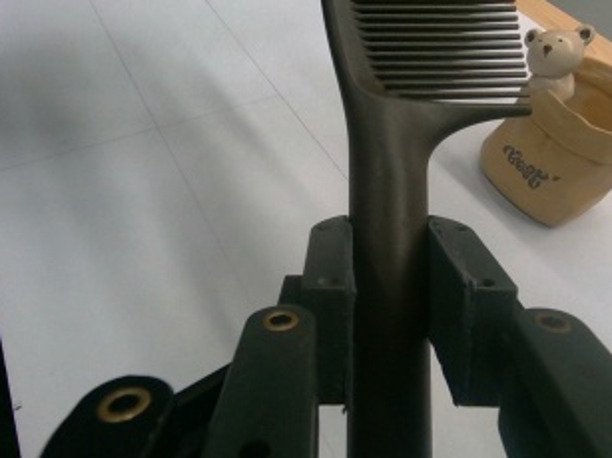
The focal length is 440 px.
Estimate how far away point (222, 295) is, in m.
0.226
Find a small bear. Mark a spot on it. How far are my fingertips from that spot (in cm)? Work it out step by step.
Where the fingertips would meet: pixel (382, 257), depth: about 11.2 cm
Small bear: pixel (555, 46), depth: about 22.1 cm
Ahead = object depth - fingertip depth = 22.1 - 11.2 = 10.9 cm
Right of the fingertips: about 9.7 cm
Down from the fingertips: about -10.2 cm
Total distance = sqrt(ahead^2 + right^2 + down^2) = sqrt(10.9^2 + 9.7^2 + (-10.2)^2) = 17.8 cm
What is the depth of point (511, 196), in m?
0.279
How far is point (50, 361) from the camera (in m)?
0.197
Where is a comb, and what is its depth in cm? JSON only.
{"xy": [427, 48], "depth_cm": 9.0}
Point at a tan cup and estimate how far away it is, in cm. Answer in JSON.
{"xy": [559, 154], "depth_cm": 24.1}
